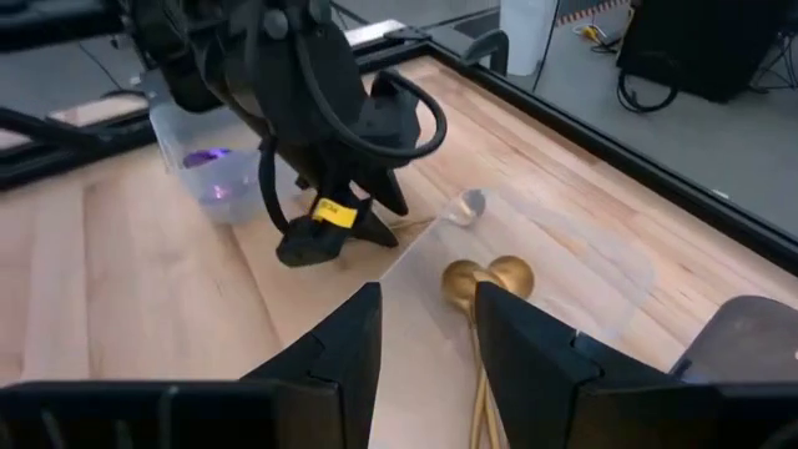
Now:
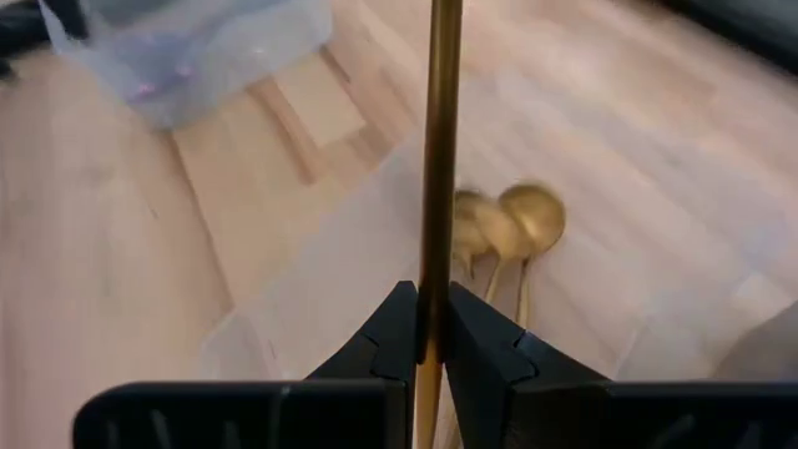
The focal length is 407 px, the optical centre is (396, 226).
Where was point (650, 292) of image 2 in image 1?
hidden
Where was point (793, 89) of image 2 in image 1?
[686, 213]
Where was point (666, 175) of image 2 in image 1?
[606, 269]
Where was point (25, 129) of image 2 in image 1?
[107, 218]
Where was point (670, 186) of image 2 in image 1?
[609, 277]
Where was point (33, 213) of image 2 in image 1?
[114, 286]
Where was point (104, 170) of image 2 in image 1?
[174, 253]
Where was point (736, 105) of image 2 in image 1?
[650, 222]
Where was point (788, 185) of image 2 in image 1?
[688, 278]
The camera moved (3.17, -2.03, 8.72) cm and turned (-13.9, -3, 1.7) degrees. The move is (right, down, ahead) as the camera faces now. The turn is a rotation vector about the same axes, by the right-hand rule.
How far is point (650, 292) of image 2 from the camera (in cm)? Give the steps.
Match in image 1: hidden, so can't triangulate
Depth by eye ≈ 21.4 cm
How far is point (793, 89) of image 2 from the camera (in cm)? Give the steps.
Match in image 1: (686, 213)
Lens distortion: small
With the camera's turn undone = (686, 213) rotated by (13.9, 3, -1.7) degrees = (731, 99)
Shift in x = 731 - 793 = -62 px
Pixels from centre = 731 - 396 = 335 px
Depth = (focal length · move right - pixels from centre · move ahead) / shift = (407 · 3.17 - 335 · 8.72) / (-62) = (1290.19 - 2921.2) / (-62) = -1631.01 / (-62) = 26.3 cm
